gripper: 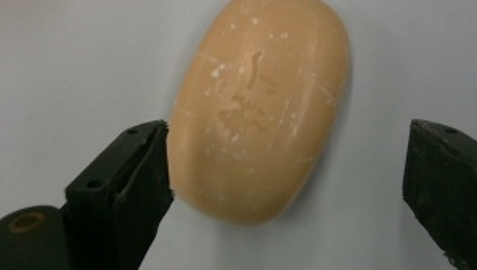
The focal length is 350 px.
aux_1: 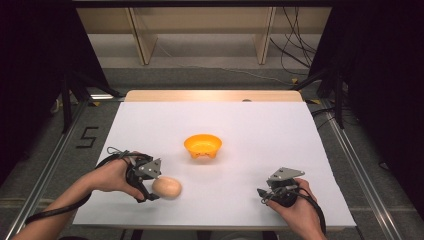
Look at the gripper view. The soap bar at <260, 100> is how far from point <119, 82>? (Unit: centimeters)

7.0 centimeters

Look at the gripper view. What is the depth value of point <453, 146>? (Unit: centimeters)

7.6 centimeters

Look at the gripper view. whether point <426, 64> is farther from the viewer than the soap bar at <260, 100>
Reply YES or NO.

YES

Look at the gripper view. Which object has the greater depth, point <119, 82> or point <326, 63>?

Point <119, 82>

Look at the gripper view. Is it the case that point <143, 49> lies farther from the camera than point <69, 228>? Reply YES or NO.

YES

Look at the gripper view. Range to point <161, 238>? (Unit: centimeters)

14.8 centimeters

